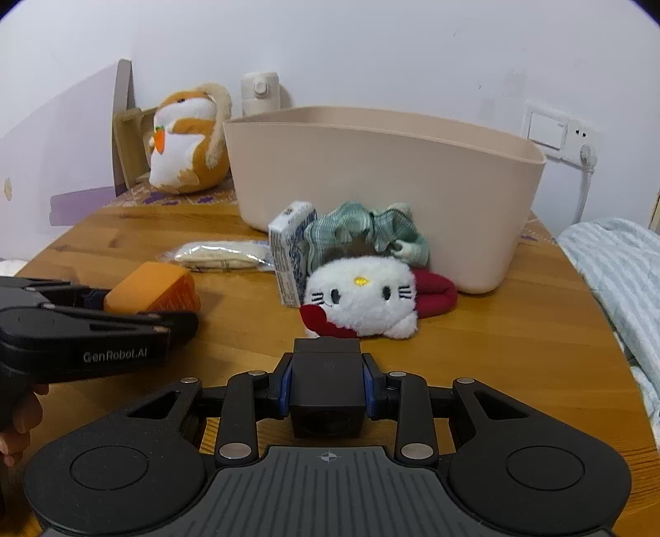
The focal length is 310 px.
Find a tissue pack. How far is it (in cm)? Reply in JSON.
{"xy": [291, 252], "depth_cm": 19.8}
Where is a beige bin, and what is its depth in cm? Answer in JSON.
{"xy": [384, 186], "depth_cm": 20.1}
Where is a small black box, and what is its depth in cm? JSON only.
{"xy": [326, 382], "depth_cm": 11.4}
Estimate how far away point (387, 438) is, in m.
0.134
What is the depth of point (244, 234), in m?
0.321
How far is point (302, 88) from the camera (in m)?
0.447
